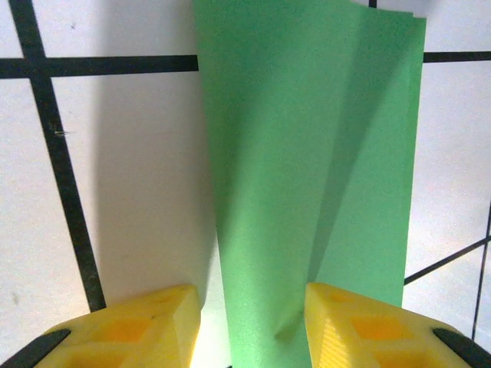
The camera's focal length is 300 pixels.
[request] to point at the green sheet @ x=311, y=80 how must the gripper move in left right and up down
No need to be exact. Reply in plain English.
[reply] That's 0.02 meters right and 0.06 meters up.
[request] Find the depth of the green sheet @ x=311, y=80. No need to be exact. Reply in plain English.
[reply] About 0.09 meters from the camera.
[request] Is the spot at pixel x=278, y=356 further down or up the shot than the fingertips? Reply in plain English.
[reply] The spot at pixel x=278, y=356 is further down in the shot.
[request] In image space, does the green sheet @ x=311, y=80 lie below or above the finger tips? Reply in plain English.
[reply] In the image, the green sheet @ x=311, y=80 is above the finger tips.
